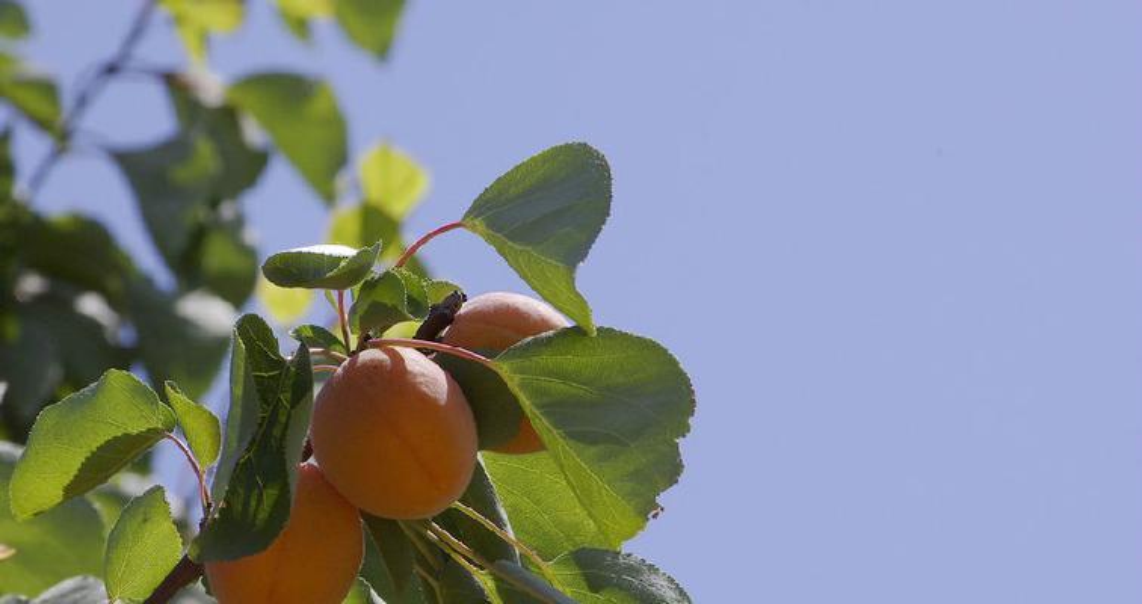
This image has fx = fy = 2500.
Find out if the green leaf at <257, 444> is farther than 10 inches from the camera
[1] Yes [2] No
[1]
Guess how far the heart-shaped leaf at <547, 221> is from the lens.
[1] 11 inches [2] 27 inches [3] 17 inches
[2]
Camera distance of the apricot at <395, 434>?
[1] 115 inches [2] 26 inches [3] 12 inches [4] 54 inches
[2]
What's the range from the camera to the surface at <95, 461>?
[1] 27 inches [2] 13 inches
[1]
